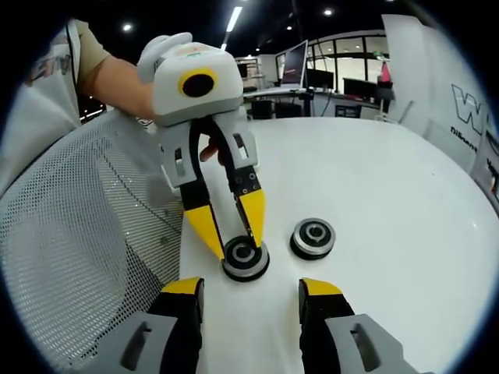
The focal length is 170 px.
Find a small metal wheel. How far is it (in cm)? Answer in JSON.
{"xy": [245, 264], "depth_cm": 13.0}
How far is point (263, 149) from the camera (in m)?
0.340
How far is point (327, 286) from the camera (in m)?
0.080
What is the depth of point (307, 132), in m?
0.418
